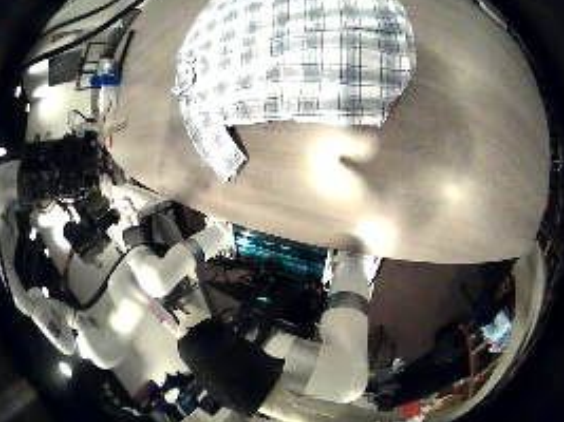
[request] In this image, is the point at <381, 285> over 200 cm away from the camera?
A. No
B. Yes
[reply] A
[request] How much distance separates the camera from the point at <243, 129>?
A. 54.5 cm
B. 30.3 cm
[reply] B
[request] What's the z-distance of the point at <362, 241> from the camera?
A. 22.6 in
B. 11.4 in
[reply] B
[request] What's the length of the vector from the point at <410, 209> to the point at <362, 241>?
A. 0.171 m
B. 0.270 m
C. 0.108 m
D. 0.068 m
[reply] C
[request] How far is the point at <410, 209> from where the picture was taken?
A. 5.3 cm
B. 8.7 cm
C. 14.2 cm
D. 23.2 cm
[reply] D
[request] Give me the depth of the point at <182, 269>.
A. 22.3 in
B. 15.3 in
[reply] B
